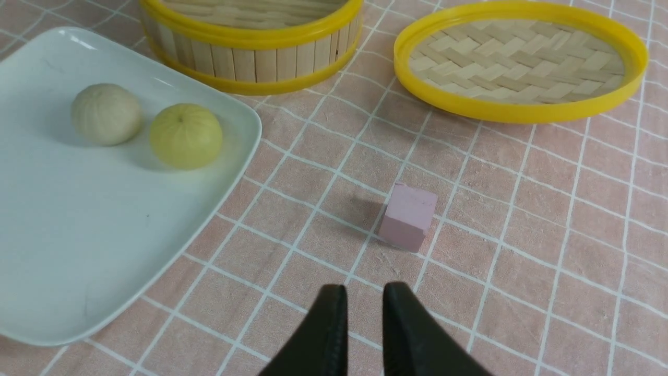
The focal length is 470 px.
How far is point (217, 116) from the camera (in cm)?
41.8
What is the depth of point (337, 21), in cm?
43.4
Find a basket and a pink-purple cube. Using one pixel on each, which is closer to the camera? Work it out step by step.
Basket: pixel (261, 47), depth: about 41.2 cm
Pink-purple cube: pixel (411, 207), depth: about 35.8 cm
Compare the depths: 35.8 < 41.2
Closer to the camera: pink-purple cube
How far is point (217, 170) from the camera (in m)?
0.391
